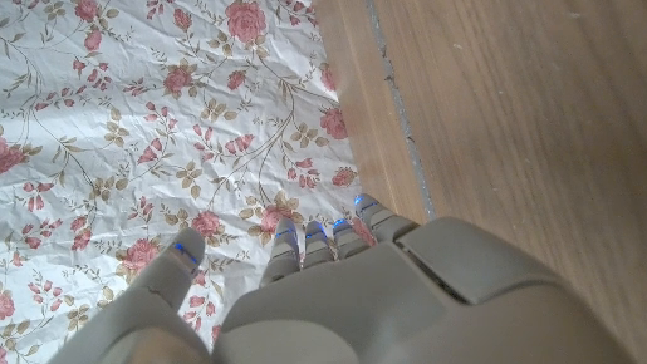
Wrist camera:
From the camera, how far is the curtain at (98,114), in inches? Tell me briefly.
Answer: The depth is 20.4 inches.
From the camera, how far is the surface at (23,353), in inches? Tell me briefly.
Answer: The depth is 16.7 inches.
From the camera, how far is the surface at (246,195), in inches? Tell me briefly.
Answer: The depth is 19.6 inches.
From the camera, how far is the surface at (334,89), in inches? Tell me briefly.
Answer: The depth is 21.8 inches.
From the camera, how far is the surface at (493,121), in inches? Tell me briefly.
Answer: The depth is 6.4 inches.
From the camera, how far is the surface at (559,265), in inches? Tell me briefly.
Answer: The depth is 5.6 inches.
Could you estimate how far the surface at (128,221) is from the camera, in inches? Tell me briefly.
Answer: It's 18.6 inches away.
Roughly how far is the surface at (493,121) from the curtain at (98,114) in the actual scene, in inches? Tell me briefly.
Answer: Around 25.2 inches, point to point.
